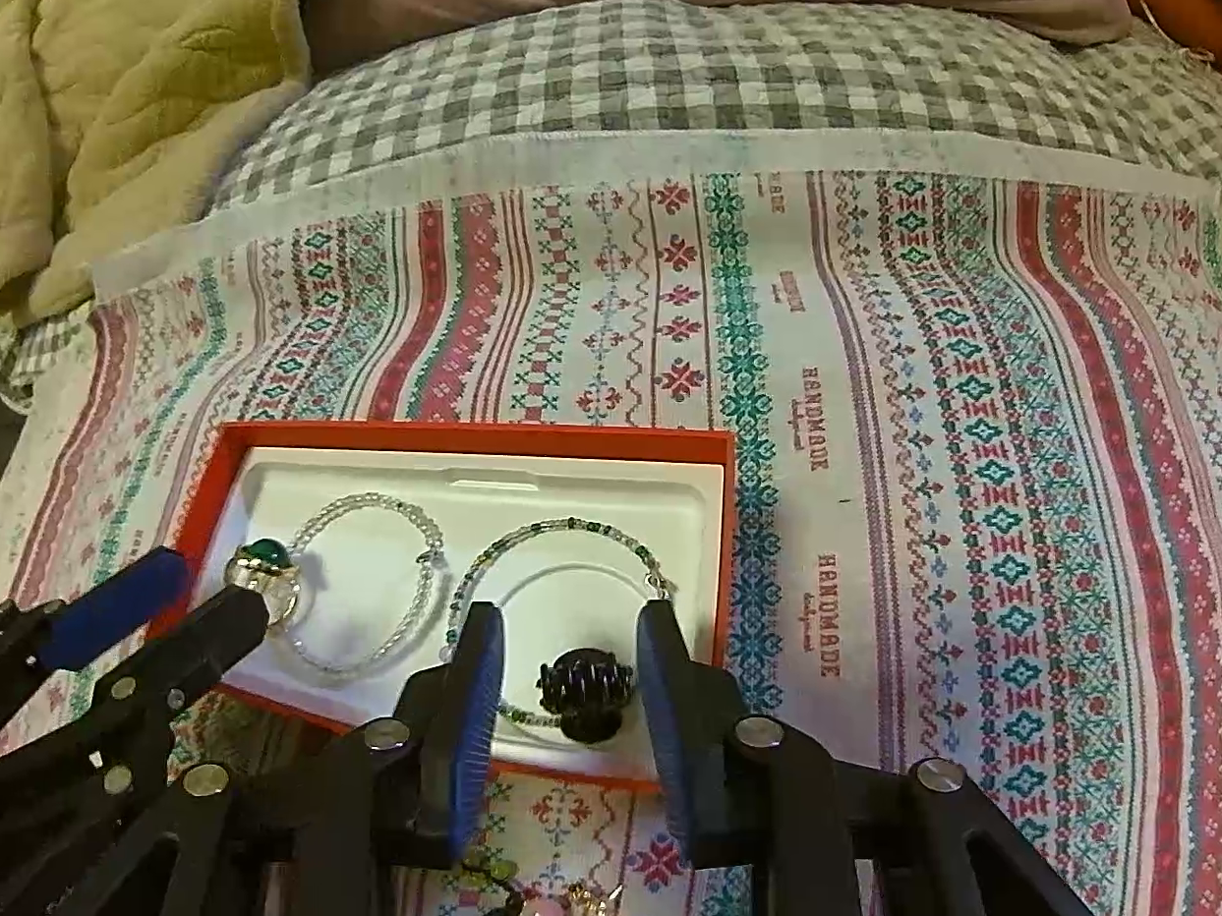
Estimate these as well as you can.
(1) Which is nearer to us in this shot, the patterned knitted bedspread at <1041, 521> or the small black toothed clip at <588, 690>?
Solution: small black toothed clip
(2) Do you know how wide the small black toothed clip at <588, 690> is in mm?
Solution: 22
